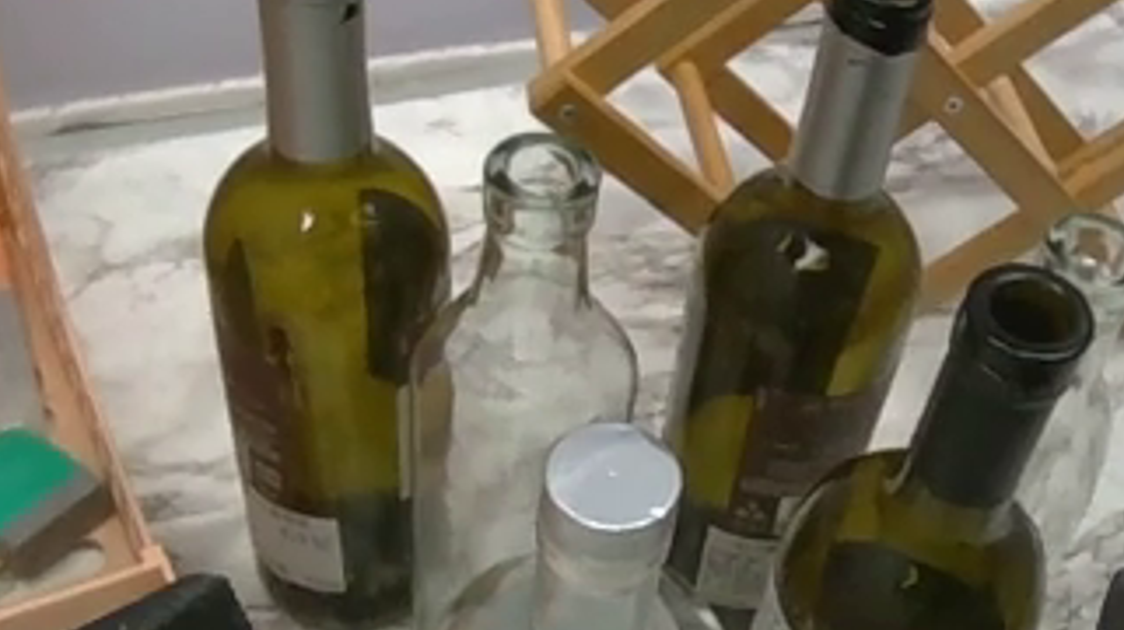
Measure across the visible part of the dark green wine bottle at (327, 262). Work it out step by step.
Actual size ≈ 6.9 cm
Endpoints: (208, 262), (446, 262)
Size in pixels = 446 − 208 = 238 px
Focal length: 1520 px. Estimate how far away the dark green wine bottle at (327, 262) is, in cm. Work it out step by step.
Depth = focal length × actual size / size in pixels = 1520 × 6.9 / 238 = 44.1 cm
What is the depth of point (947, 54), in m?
0.585
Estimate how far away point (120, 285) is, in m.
0.673
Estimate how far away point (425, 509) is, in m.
0.466
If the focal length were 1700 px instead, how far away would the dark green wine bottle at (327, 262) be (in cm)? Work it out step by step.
Depth = focal length × actual size / size in pixels = 1700 × 6.9 / 238 = 49.3 cm
